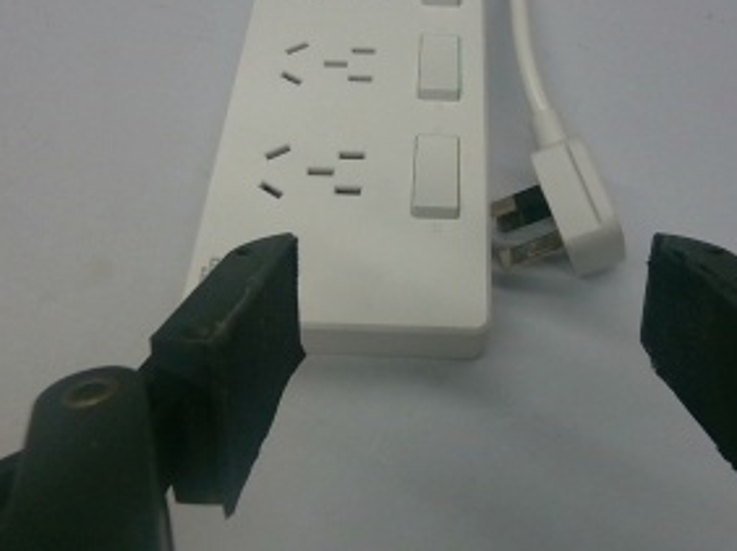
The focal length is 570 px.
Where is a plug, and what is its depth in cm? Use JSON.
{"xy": [568, 199], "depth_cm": 15.9}
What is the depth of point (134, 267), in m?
0.19
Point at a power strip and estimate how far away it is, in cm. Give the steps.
Pixel: (348, 168)
Endpoints: (223, 141), (484, 141)
Apparent size = 484 − 223 = 261 px
Physical size ≈ 8.3 cm
Depth = focal length × physical size / apparent size = 570 × 8.3 / 261 = 18.1 cm
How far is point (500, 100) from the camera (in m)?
0.22
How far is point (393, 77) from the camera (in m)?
0.19
